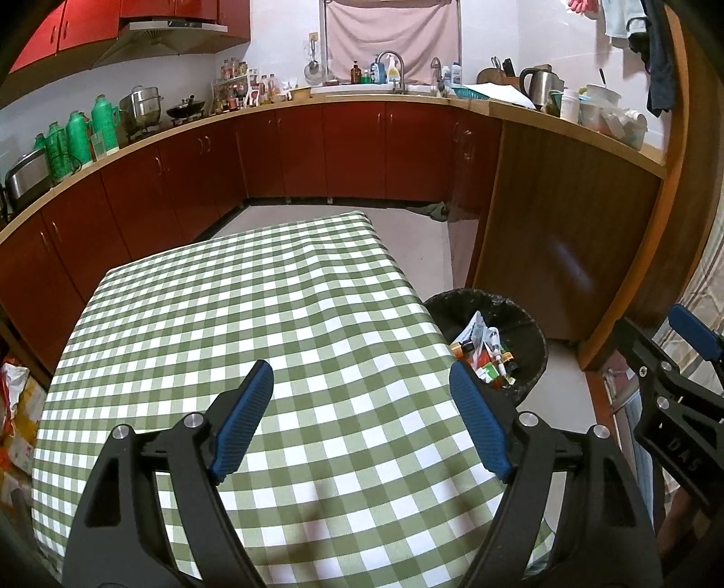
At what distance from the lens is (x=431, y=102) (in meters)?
1.308

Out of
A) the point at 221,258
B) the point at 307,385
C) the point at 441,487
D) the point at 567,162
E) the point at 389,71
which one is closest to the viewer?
the point at 441,487

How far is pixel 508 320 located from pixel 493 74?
1.903 m

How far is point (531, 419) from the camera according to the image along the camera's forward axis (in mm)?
68

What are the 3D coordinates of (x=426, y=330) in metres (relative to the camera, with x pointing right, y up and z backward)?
(0.061, -0.036, -0.258)

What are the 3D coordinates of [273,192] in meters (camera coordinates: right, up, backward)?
(-0.661, 0.742, -1.903)

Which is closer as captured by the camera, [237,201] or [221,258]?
[221,258]

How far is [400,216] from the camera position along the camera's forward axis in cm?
174.0

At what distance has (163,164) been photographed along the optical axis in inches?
42.14

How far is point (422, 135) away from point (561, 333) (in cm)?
131.8

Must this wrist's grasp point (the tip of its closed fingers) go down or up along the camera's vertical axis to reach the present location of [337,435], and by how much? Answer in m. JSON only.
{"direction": "down", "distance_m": 0.067}

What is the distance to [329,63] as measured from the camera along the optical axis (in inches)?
66.36

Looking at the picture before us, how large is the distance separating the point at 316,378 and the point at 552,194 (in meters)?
0.690

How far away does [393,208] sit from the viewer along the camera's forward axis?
1.834 meters

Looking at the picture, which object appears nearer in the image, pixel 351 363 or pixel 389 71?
pixel 351 363

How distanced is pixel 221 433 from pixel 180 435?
13mm

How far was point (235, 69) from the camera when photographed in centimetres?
159.1

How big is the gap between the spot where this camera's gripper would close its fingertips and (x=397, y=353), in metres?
0.107

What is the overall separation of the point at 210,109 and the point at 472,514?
2.678 metres

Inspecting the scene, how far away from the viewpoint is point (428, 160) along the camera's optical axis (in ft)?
5.146

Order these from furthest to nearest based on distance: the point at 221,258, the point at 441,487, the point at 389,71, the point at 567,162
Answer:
1. the point at 389,71
2. the point at 567,162
3. the point at 221,258
4. the point at 441,487

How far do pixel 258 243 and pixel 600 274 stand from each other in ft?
3.069

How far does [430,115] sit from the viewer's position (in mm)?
1371

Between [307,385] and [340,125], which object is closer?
[307,385]

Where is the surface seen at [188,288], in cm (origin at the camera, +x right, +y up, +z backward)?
(-22.6, 0.5, -31.4)

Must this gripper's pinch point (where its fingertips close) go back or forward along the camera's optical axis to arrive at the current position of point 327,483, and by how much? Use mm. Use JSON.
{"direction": "forward", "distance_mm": 21}

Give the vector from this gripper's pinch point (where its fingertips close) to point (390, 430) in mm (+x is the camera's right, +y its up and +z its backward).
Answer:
(20, -63, -51)
